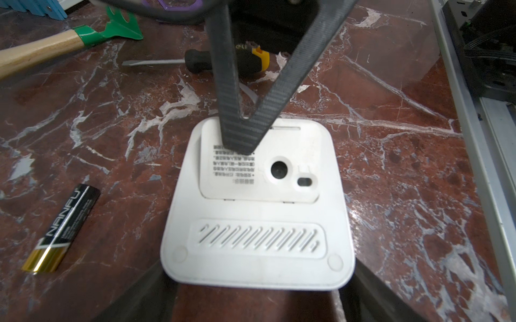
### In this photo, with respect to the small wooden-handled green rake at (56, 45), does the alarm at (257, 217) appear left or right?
right

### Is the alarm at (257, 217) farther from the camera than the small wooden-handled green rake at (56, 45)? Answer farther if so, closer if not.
closer

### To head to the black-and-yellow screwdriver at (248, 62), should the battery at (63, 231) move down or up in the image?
up

